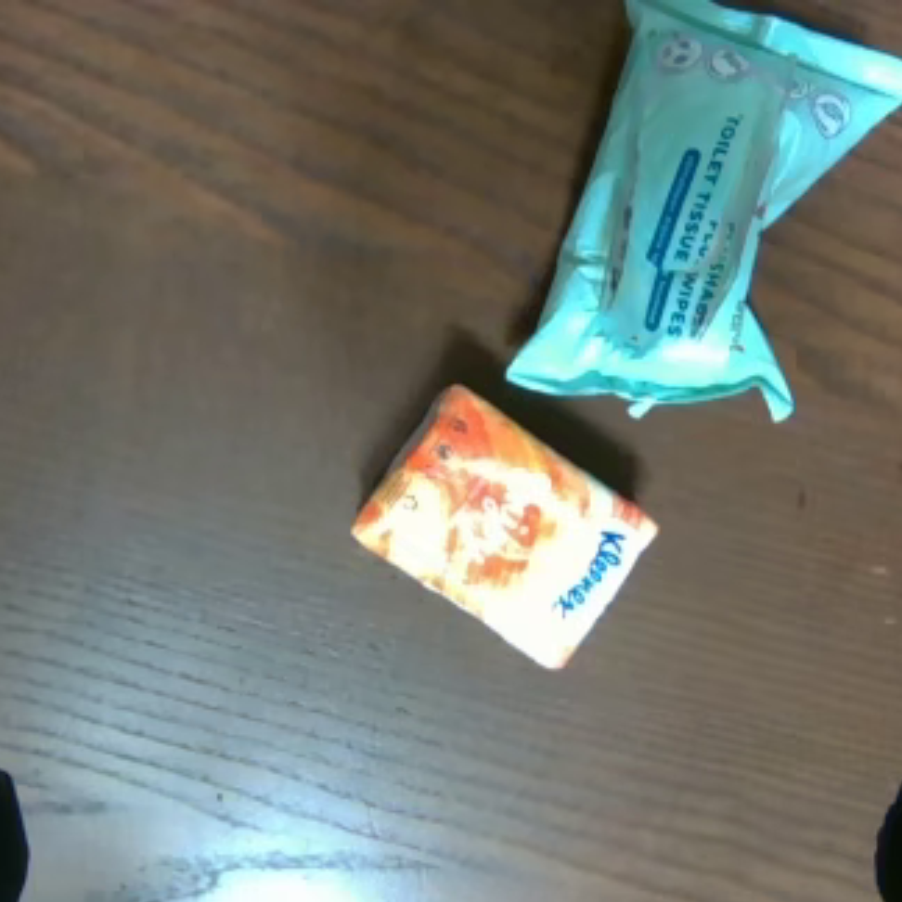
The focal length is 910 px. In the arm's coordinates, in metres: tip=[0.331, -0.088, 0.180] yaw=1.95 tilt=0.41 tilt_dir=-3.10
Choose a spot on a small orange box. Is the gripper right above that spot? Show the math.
Small orange box: at (491, 519)
Where the gripper would land: (356, 570)
Gap right in the picture ≈ 0.036 m
Gap up in the picture ≈ 0.018 m
Picture right, in the arm's axes = (cos(yaw), sin(yaw)) = (cos(1.95), sin(1.95)) = (-0.370, 0.929)
Picture up, in the arm's axes = (-sin(yaw), cos(yaw)) = (-0.929, -0.370)
Move = gap right × picture right + gap up × picture up = 0.036 × (-0.370, 0.929) + 0.018 × (-0.929, -0.370) = (-0.030, 0.027) m
New position = tip + move = (0.331, -0.088) + (-0.030, 0.027) = (0.301, -0.061) m
Distance to move = √((-0.030)² + 0.027²) = 0.040 m
Lined up (within 0.02 m)? 0.040 ≥ 0.02, so no
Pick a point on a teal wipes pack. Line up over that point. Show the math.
Teal wipes pack: at (753, 98)
Where the gripper would land: (356, 570)
Gap right in the picture ≈ 0.104 m
Gap up in the picture ≈ 0.133 m
Picture right, in the arm's axes = (cos(yaw), sin(yaw)) = (cos(1.95), sin(1.95)) = (-0.370, 0.929)
Picture up, in the arm's axes = (-sin(yaw), cos(yaw)) = (-0.929, -0.370)
Move = gap right × picture right + gap up × picture up = 0.104 × (-0.370, 0.929) + 0.133 × (-0.929, -0.370) = (-0.162, 0.047) m
New position = tip + move = (0.331, -0.088) + (-0.162, 0.047) = (0.169, -0.041) m
Distance to move = √((-0.162)² + 0.047²) = 0.169 m
Lined up already (within 0.02 m)? 0.169 ≥ 0.02, so no
